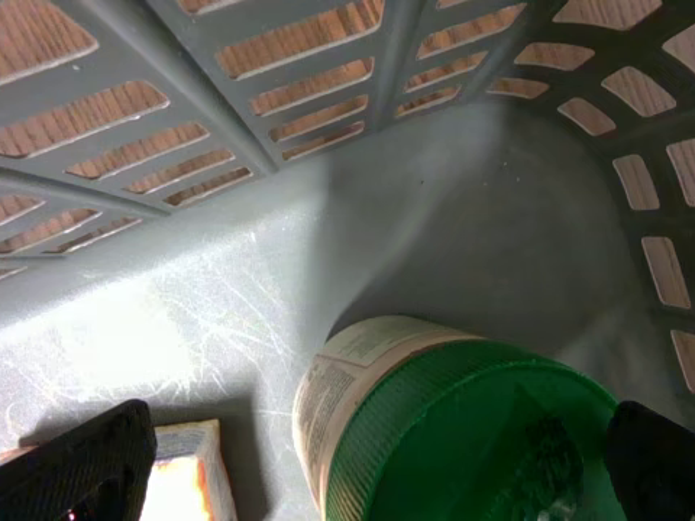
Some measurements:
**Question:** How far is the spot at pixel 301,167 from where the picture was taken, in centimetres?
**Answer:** 16.1

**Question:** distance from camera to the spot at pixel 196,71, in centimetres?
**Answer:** 6.9

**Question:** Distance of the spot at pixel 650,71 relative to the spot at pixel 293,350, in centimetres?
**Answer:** 13.8

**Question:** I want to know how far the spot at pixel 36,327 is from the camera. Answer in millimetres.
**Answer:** 167

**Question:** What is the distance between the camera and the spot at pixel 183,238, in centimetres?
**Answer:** 16.4

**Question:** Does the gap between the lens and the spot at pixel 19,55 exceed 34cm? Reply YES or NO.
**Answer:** NO.

